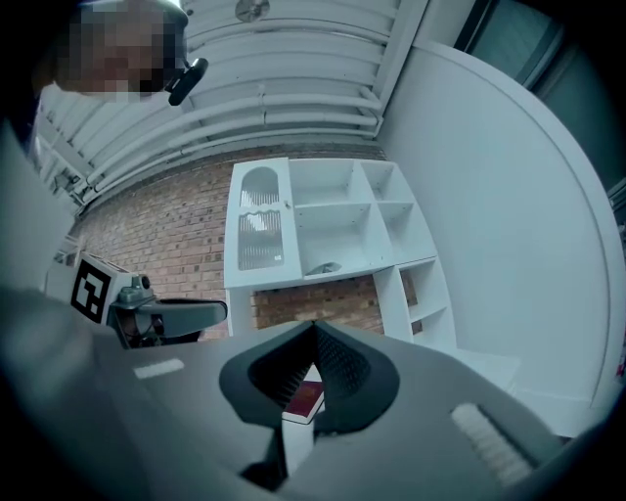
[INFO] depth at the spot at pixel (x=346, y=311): 0.805 meters
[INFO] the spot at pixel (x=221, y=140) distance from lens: 1.006 meters
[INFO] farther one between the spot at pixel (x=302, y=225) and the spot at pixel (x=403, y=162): the spot at pixel (x=403, y=162)
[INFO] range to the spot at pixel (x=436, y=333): 0.603 meters
